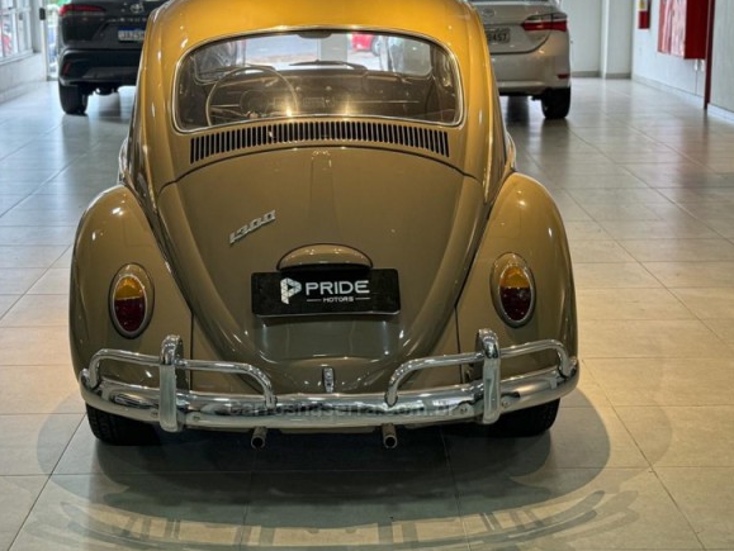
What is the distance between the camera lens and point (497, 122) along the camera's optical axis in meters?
4.52

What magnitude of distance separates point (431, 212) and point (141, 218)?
970 millimetres

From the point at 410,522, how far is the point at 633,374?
1.66 meters

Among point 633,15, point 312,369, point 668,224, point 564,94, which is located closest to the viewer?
point 312,369

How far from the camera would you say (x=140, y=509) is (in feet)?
12.4

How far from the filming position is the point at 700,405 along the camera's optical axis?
4.63m

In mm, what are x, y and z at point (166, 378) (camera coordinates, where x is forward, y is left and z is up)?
(3498, 573, -294)

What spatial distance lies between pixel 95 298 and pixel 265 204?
62cm

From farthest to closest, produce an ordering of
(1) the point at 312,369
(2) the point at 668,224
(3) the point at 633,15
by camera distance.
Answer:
(3) the point at 633,15 > (2) the point at 668,224 > (1) the point at 312,369

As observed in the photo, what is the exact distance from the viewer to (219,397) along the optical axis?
11.6ft

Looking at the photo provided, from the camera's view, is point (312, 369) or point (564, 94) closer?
point (312, 369)

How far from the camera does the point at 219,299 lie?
12.5ft

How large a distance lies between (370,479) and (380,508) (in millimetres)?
224

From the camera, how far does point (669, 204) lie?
8558 millimetres

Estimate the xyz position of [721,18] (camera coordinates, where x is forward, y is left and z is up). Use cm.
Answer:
(1343, -390, 283)

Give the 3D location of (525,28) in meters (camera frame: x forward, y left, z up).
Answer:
(12.11, -1.57, 2.45)

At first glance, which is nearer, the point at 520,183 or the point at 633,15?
the point at 520,183

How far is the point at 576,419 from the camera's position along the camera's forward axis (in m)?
4.50

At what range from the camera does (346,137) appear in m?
4.20

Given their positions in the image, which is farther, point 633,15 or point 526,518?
point 633,15

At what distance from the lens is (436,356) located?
3.67 metres

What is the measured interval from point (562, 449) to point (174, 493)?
1.33 m

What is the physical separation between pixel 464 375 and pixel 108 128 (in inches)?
376
